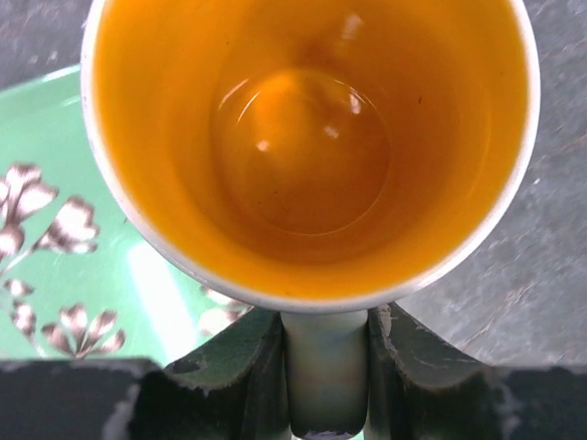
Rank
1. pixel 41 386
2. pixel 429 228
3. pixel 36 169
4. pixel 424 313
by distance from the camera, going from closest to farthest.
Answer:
1. pixel 41 386
2. pixel 429 228
3. pixel 36 169
4. pixel 424 313

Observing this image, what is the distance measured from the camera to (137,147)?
0.093 metres

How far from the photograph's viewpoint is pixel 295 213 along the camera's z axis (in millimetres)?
151

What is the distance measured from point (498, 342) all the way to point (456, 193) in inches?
9.65

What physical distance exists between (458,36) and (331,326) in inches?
2.86

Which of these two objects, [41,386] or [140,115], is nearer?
[41,386]

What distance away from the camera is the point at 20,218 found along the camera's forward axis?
0.262 metres

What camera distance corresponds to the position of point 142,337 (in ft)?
0.886

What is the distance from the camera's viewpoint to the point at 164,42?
0.100 m

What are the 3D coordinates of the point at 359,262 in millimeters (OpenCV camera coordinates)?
(16, 10, 104)

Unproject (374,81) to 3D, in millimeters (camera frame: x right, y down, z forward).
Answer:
(26, -44, 136)

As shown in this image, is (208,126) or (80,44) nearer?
(208,126)

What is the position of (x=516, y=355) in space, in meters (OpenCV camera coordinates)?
(0.160, 0.097, 0.296)

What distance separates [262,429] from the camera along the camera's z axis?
7.2 centimetres

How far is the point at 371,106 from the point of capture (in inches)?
5.73

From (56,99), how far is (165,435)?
0.264 m

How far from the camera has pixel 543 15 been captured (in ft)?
0.940

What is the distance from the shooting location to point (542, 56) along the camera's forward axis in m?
0.288

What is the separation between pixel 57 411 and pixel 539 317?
332 mm

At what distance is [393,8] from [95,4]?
0.067 meters

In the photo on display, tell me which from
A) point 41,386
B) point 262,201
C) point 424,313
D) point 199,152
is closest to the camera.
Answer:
point 41,386

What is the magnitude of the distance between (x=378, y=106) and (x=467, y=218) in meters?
0.069

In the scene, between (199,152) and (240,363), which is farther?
(199,152)
